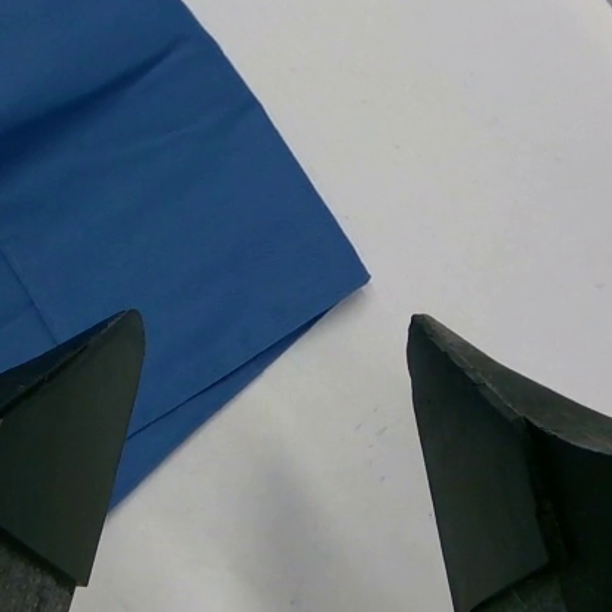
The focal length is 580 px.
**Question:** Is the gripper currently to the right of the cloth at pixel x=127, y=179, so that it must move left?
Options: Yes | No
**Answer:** Yes

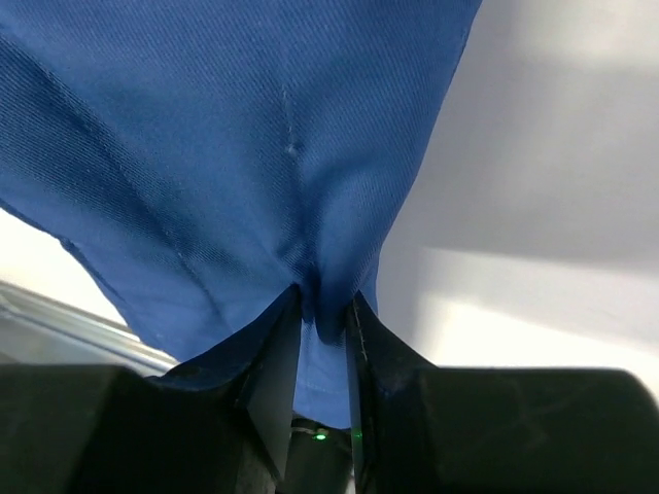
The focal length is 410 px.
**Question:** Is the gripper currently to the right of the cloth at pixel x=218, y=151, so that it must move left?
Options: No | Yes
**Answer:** Yes

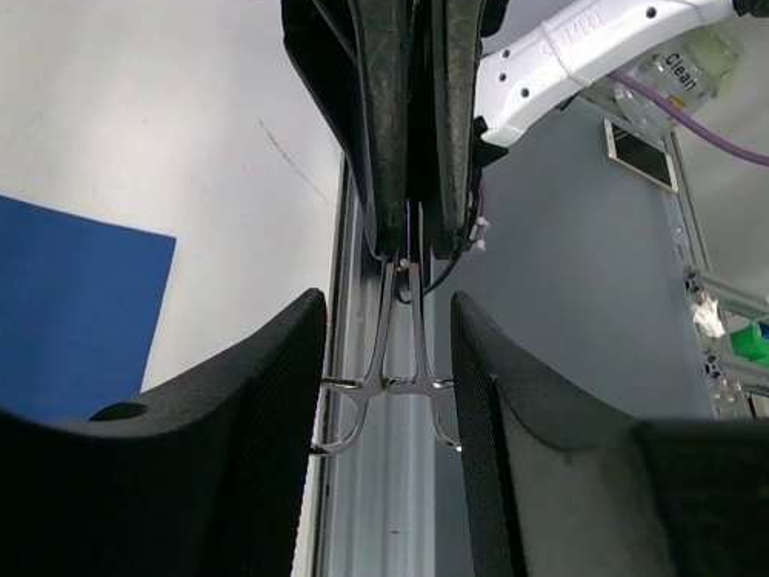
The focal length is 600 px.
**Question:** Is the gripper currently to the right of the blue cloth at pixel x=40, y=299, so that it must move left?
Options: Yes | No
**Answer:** Yes

